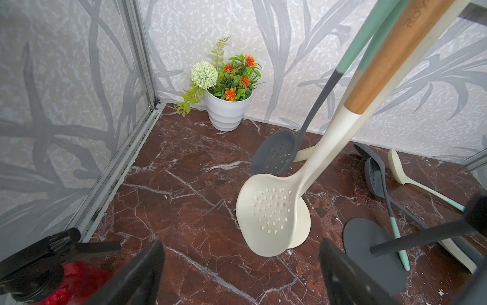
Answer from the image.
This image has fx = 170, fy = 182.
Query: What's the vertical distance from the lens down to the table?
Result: It's 365 mm up.
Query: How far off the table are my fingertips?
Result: The tips are 261 mm up.
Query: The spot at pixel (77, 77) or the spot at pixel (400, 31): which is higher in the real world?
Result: The spot at pixel (400, 31) is higher.
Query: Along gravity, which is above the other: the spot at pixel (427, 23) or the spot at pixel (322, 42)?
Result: The spot at pixel (427, 23) is higher.
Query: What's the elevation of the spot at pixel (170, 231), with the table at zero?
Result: Its height is 0 mm.
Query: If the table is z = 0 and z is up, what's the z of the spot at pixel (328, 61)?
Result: It's 199 mm up.
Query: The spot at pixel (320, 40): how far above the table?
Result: It's 239 mm up.
